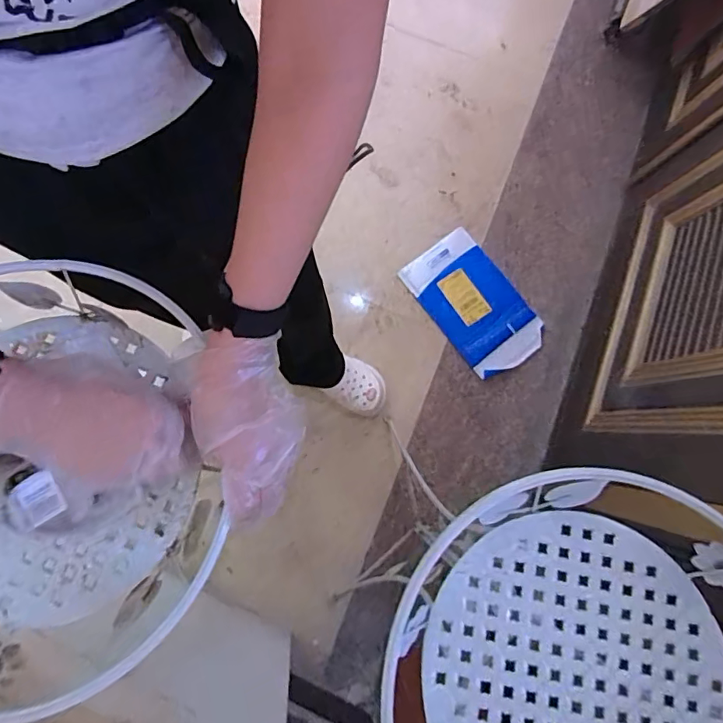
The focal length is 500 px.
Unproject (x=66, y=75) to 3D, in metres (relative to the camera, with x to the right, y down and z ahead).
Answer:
(-0.190, -0.184, 0.281)

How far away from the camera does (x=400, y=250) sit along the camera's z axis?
125.0 centimetres

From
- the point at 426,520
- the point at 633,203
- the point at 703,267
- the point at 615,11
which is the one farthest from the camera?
the point at 615,11

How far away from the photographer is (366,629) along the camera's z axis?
120.5cm

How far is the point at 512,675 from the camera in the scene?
46.3 cm

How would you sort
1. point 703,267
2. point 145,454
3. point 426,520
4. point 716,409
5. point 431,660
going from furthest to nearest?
point 426,520
point 703,267
point 716,409
point 431,660
point 145,454

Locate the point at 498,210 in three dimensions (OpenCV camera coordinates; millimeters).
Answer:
(366, -418, 1325)

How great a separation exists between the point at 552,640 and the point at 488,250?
3.346 feet

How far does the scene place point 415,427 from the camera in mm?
1186

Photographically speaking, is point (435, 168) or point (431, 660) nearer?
point (431, 660)

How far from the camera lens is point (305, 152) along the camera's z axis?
267mm

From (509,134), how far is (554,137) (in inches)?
5.10

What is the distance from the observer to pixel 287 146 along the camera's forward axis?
0.883 feet

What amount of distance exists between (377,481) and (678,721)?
2.461ft

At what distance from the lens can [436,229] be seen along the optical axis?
49.93 inches

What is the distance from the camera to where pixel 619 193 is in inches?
51.40

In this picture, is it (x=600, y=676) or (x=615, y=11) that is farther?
(x=615, y=11)

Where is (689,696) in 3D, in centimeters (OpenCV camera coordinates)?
(25.8, 26.0, 46.7)

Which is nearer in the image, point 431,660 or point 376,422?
point 431,660

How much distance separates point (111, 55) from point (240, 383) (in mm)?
242

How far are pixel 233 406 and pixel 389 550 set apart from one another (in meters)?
0.87

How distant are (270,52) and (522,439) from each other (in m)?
1.14

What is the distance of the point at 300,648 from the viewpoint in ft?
3.70
